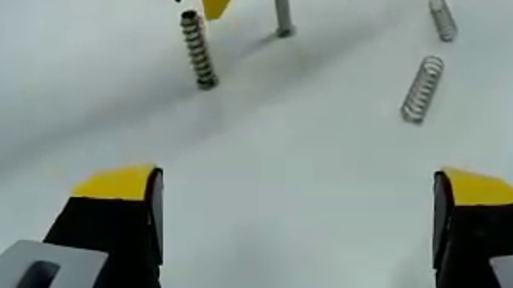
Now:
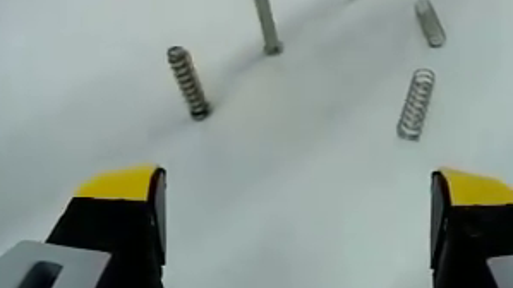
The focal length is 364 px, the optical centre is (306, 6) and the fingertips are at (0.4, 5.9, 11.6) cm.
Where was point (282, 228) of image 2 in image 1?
[283, 211]
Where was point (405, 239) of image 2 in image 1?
[406, 226]
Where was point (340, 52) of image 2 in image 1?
[352, 38]
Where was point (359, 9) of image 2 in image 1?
[374, 2]
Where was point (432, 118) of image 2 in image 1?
[437, 104]
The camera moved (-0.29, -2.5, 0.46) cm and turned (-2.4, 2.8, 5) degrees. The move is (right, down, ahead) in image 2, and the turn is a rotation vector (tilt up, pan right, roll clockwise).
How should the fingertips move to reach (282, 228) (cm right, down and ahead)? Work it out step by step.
Same point in image 1: (283, 211)
Lens distortion: too large to triangulate
Depth by eye ~ 16.5 cm
Right of the camera ~ -1.3 cm
Down from the camera ~ 11.7 cm
From the fingertips = (right, down, depth) - fingertips = (-1.3, 11.7, 16.5) - (0.4, 5.9, 11.6) = (-1.7, 5.8, 4.9) cm
Would closing now pinch that exact spot? no
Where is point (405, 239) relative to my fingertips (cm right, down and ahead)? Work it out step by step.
Same point in image 1: (406, 226)
Lens distortion: too large to triangulate
Depth by eye ~ 14.9 cm
Right of the camera ~ 5.0 cm
Down from the camera ~ 11.6 cm
From the fingertips = (right, down, depth) - fingertips = (5.0, 11.6, 14.9) - (0.4, 5.9, 11.6) = (4.6, 5.7, 3.3) cm
Would closing now pinch that exact spot? no
